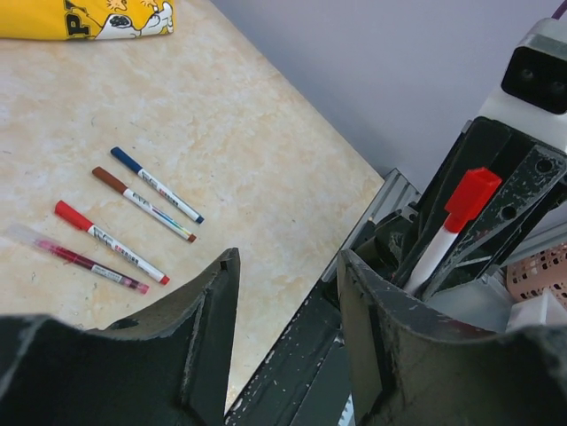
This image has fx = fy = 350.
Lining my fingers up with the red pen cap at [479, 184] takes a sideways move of 8.6 centimeters to the right.
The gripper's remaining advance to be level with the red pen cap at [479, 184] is 3.0 centimeters.
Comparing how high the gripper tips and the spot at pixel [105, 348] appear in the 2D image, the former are higher.
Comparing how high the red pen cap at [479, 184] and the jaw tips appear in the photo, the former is higher.
